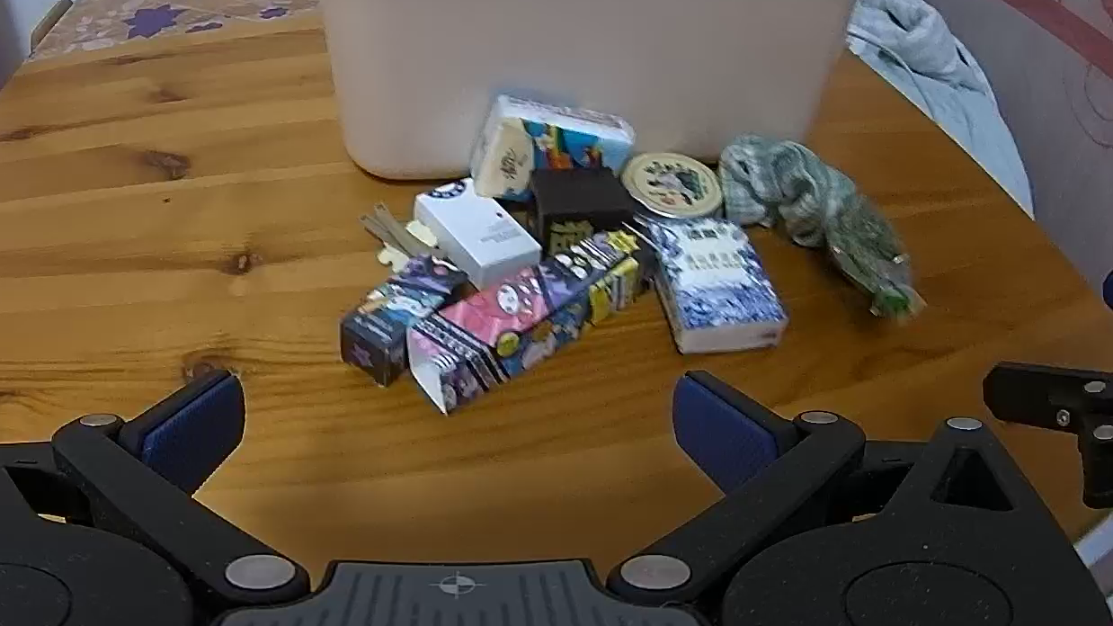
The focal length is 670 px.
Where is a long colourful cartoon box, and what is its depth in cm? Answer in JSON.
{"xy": [507, 327], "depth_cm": 24.7}
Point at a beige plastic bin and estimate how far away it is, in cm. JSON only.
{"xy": [627, 3], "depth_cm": 28.0}
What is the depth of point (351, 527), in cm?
20.7
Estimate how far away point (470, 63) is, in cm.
29.8
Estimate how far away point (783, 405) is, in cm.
24.1
